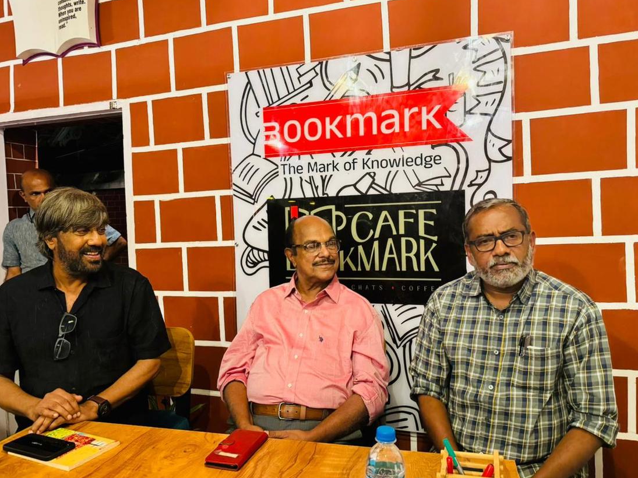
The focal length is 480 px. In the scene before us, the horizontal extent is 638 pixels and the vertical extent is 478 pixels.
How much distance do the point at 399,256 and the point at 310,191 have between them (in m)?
0.53

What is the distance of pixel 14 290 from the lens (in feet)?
6.21

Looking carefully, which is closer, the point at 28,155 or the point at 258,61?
the point at 258,61

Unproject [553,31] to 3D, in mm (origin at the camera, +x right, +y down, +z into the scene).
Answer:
(938, -830, 1902)

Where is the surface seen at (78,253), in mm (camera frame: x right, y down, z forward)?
(-952, 59, 1892)

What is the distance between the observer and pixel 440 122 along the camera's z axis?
2.06 meters

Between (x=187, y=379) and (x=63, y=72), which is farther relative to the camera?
(x=63, y=72)

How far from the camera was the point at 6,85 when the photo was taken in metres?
2.91

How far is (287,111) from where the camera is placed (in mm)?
2307

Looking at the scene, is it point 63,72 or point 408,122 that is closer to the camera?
point 408,122

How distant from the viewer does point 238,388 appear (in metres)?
1.98

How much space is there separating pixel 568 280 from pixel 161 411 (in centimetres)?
183

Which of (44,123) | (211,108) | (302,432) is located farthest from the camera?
(44,123)

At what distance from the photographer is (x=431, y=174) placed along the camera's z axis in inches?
82.7

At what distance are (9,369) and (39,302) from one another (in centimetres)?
27

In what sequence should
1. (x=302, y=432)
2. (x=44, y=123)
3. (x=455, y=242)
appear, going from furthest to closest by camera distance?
(x=44, y=123)
(x=455, y=242)
(x=302, y=432)

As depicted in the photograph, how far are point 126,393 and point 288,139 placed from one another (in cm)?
132

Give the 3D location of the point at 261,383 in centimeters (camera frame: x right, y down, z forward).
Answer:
(-23, 58, 194)

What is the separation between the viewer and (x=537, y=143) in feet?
6.40

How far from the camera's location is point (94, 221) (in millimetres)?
1924

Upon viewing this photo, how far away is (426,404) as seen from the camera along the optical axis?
1.69 metres

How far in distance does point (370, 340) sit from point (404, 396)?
47 cm

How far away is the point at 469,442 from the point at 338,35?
5.88ft
